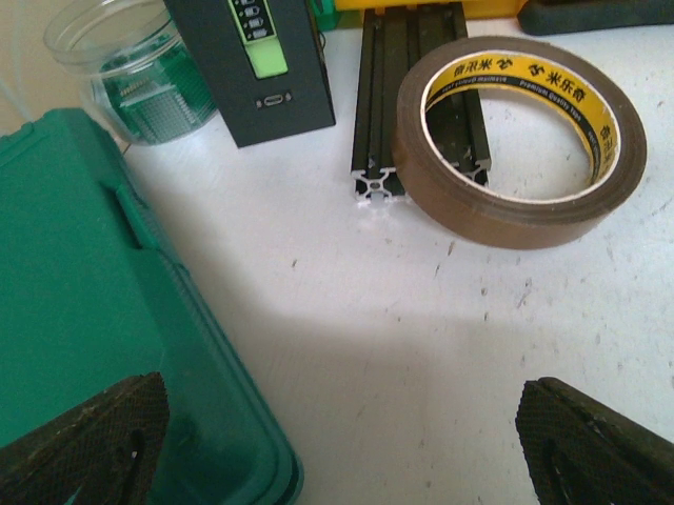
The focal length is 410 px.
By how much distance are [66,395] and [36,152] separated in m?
0.139

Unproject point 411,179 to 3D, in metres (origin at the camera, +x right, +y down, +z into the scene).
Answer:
(0.026, -0.031, 0.161)

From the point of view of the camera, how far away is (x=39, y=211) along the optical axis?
6.79 inches

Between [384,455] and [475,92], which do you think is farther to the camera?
[475,92]

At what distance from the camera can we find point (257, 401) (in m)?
0.121

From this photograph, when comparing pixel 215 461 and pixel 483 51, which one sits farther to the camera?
pixel 483 51

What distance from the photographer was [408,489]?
12.9 cm

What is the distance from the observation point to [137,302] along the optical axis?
13.4cm

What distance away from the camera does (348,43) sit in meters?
0.280

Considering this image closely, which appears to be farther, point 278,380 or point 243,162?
point 243,162

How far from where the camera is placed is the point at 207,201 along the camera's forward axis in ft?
0.728

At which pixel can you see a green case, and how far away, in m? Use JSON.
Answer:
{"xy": [74, 305], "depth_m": 0.139}

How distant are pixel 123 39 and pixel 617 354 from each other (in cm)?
25.8

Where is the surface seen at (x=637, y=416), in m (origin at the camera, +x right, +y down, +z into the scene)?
(0.093, 0.050, 0.129)

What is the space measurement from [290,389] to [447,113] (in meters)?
0.139

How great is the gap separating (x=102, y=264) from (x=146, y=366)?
0.049 m

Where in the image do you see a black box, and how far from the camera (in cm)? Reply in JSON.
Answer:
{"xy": [253, 63], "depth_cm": 19.3}

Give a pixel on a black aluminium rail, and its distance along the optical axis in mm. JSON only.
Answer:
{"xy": [382, 105], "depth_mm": 198}

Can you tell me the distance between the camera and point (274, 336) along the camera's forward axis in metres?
0.169

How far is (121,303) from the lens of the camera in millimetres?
135
